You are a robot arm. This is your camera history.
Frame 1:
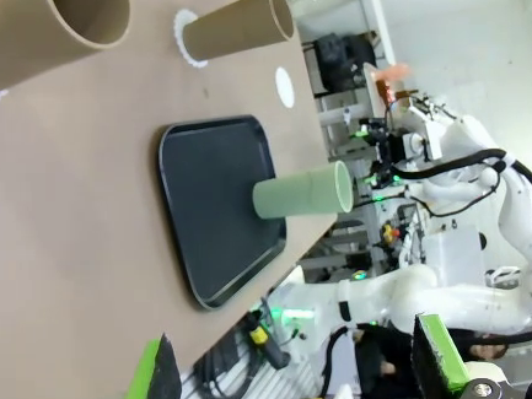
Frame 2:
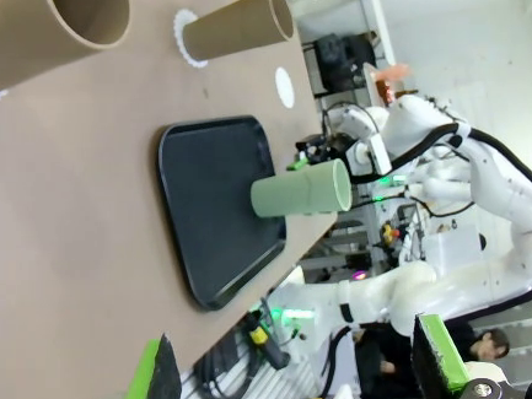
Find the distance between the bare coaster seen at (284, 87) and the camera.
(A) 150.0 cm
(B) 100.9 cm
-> B
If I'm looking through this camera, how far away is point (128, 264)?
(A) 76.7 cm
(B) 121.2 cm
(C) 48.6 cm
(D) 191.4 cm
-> C
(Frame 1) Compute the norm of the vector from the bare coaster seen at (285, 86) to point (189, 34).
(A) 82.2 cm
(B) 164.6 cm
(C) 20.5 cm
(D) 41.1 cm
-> D
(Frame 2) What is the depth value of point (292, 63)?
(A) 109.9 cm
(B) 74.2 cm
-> A
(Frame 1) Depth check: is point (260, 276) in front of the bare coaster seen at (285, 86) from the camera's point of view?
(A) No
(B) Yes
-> B
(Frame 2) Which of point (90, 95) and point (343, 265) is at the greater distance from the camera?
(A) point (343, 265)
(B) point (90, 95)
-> A
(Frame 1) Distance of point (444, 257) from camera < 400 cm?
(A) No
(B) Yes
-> B
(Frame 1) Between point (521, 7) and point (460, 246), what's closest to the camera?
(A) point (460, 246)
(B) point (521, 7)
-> A
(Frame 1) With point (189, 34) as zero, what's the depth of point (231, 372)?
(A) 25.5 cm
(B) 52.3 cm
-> A
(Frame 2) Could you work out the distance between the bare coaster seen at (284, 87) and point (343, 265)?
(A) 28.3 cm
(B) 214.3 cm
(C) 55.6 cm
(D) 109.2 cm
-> B
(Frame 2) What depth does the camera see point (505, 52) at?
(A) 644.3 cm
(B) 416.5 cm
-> B
